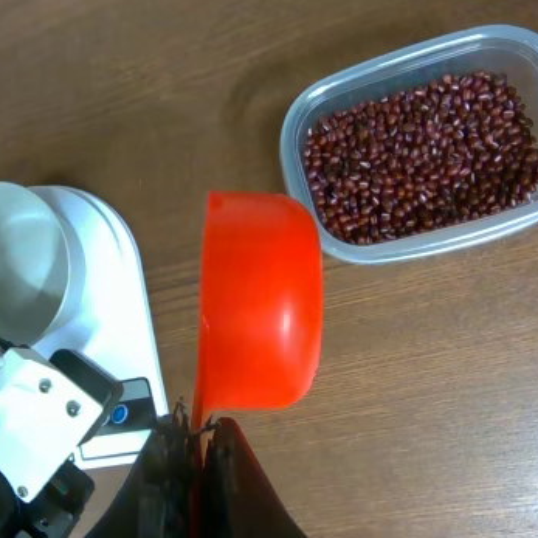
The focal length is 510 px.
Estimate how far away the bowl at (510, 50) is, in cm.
29.7
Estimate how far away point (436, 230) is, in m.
0.290
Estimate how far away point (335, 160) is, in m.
0.320
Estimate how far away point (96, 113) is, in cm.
42.7
